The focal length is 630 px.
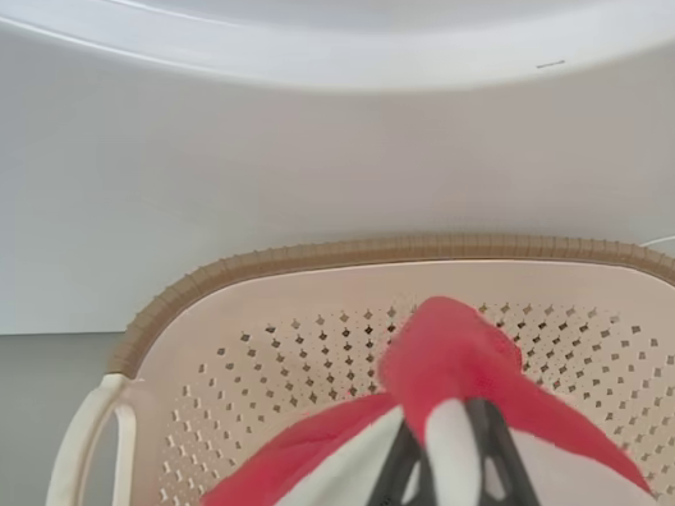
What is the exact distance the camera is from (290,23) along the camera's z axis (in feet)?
0.819

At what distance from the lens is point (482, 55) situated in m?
0.239

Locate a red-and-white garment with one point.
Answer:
[448,375]

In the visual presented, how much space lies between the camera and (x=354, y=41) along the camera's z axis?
0.249m

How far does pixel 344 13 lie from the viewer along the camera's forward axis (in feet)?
0.806

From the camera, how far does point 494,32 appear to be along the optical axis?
0.239m

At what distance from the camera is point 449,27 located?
242 mm

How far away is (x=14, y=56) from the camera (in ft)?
0.826
